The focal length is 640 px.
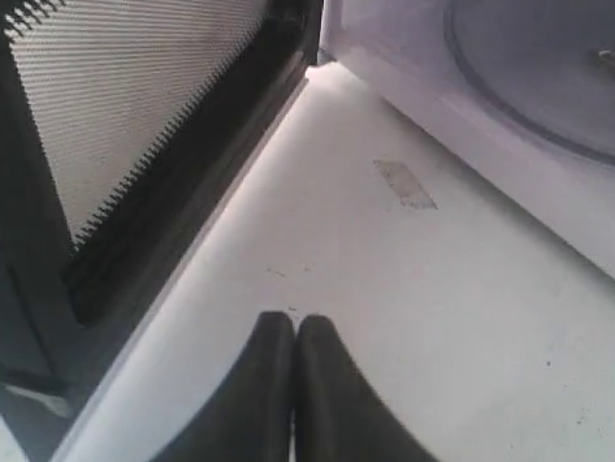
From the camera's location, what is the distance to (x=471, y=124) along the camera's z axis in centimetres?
38.3

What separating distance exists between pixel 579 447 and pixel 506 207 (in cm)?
15.6

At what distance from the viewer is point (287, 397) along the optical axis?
9.4 cm

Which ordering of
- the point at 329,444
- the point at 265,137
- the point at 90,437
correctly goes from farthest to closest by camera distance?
the point at 265,137, the point at 90,437, the point at 329,444

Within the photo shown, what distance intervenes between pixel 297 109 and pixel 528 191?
7.46 inches

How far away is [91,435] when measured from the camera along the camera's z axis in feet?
1.03

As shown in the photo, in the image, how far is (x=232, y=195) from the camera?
0.42 metres

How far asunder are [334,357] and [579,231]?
285 millimetres

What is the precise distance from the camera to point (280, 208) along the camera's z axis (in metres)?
0.41

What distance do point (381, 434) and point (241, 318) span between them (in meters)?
0.28

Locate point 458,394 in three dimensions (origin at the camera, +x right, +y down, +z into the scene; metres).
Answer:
(0.077, 0.084, 0.338)

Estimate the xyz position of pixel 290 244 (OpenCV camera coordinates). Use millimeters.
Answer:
(-10, 8, 395)

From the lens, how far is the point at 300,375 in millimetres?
111

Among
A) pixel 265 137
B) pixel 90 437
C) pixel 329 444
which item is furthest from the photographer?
pixel 265 137

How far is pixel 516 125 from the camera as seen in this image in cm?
37.1

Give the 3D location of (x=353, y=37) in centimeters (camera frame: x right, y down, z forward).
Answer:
(3.2, -13.6, 44.3)

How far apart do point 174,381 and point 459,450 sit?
14.4cm

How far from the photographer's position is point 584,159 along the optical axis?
351 millimetres

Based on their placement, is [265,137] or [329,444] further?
[265,137]

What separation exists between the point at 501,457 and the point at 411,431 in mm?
262

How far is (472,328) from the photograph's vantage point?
1.192 ft

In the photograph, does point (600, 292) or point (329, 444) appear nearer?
point (329, 444)
